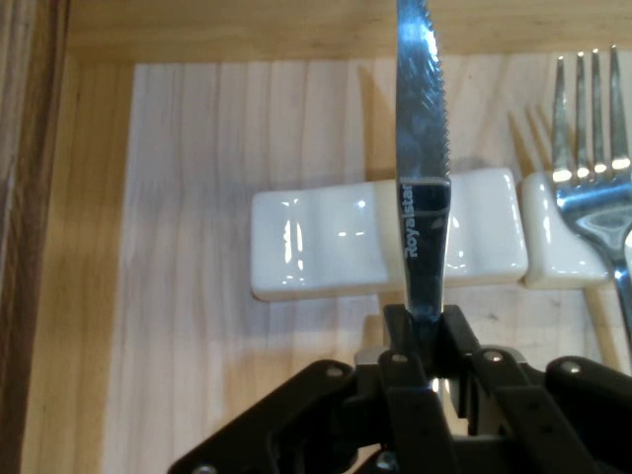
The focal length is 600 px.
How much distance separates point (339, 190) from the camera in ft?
0.780

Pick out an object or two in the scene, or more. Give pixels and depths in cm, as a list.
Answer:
- table knife [424, 138]: 15.6 cm
- fork [592, 168]: 22.1 cm
- drawer [198, 178]: 26.6 cm

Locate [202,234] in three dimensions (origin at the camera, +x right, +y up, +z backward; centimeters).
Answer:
(-5.0, 0.1, -26.0)

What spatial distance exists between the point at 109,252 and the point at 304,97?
0.362 ft

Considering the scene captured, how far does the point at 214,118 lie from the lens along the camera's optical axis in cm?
27.0

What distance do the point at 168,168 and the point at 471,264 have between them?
0.138 m

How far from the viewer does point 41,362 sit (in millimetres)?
257

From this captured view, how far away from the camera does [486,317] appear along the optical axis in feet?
0.787

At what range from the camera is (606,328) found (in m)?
0.234

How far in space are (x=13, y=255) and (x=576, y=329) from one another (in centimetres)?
19.9

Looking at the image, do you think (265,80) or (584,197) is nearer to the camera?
(584,197)

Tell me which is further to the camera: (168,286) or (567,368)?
(168,286)

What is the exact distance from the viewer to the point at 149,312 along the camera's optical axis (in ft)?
0.841

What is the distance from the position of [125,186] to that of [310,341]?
108mm

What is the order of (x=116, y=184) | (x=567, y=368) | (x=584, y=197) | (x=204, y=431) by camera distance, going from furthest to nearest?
1. (x=116, y=184)
2. (x=204, y=431)
3. (x=584, y=197)
4. (x=567, y=368)

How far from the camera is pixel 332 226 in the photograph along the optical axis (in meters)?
0.234

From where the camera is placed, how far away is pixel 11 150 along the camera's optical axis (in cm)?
15.7

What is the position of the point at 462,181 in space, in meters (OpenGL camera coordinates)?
(0.057, 0.022, -0.234)
